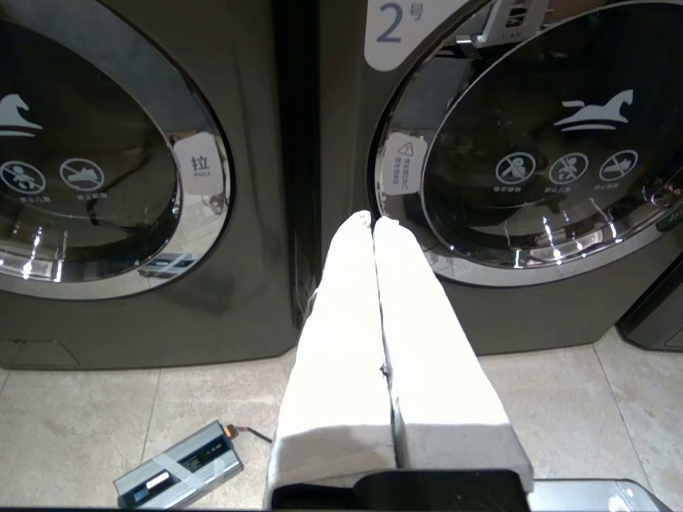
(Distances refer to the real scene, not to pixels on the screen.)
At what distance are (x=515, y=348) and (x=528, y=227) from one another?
16.51 inches

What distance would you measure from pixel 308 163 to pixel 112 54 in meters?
0.290

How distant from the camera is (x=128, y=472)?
2.818 ft

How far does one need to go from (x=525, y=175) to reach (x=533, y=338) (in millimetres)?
506

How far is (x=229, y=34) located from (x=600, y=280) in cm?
76.9

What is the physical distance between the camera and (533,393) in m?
1.052

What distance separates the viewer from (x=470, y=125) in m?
0.606

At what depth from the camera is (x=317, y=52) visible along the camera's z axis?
54.2 cm

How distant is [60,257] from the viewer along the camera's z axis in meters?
0.723

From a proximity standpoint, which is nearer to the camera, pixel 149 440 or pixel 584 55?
pixel 584 55

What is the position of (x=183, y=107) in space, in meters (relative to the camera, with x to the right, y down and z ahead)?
(-0.183, -0.172, 0.556)

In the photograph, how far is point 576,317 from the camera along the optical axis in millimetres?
1001

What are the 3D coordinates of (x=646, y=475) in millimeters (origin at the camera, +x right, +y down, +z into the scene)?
(601, 434, 949)

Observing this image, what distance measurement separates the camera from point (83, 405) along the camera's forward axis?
3.247ft

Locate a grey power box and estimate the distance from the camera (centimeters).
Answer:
(177, 464), 87.3 centimeters

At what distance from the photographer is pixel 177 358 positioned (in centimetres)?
101.0

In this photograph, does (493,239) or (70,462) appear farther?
(70,462)

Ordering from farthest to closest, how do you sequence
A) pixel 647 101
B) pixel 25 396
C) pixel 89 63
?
pixel 25 396 → pixel 647 101 → pixel 89 63
